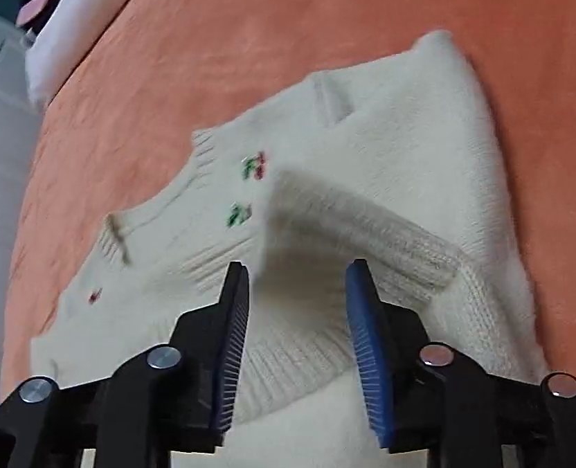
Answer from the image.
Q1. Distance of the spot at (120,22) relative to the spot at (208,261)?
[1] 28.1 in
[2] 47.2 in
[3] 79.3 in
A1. 1

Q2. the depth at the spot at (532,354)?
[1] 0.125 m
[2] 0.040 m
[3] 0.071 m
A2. 1

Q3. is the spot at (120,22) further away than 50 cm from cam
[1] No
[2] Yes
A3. 2

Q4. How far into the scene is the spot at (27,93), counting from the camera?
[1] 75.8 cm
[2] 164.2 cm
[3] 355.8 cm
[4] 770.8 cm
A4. 2

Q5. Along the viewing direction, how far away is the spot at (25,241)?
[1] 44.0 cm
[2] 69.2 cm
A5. 2

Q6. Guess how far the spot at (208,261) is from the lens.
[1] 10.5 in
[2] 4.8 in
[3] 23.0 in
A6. 1

